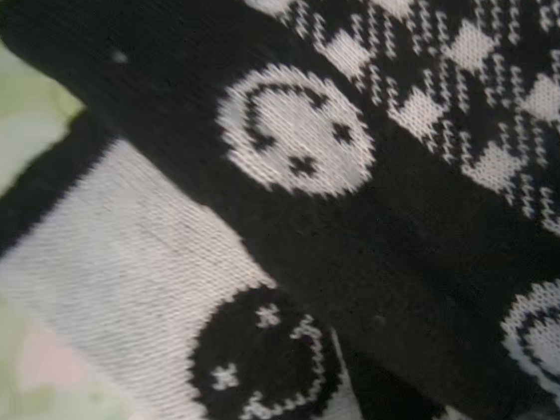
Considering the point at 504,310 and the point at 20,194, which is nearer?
the point at 504,310

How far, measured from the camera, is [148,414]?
0.510ft

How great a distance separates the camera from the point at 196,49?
18.1 cm

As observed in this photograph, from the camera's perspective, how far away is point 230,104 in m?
0.17

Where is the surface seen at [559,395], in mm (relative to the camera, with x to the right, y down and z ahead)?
(117, 73, 113)

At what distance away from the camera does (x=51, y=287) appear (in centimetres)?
17.9

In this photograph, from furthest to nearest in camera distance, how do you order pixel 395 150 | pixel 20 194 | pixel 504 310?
pixel 20 194
pixel 395 150
pixel 504 310

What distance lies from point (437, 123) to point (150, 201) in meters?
0.14

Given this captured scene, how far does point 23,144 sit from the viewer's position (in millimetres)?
204

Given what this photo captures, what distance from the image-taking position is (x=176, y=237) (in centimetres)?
16.8

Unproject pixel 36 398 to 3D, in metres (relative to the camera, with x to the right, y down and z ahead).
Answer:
(-0.104, 0.079, 0.171)

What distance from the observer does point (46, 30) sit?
0.20m

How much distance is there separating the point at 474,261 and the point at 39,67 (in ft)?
0.73

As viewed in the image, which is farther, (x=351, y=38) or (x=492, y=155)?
(x=351, y=38)

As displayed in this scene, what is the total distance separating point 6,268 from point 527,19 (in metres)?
0.28

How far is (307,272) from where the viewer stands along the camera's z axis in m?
0.15

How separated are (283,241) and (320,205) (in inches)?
0.87

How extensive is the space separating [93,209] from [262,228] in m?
0.08

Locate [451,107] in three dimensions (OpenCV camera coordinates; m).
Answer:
(0.084, -0.047, 0.154)

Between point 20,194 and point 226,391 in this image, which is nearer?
point 226,391

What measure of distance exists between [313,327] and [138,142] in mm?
112

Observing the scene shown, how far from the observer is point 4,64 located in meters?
0.22

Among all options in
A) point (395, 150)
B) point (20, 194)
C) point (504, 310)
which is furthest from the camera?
point (20, 194)
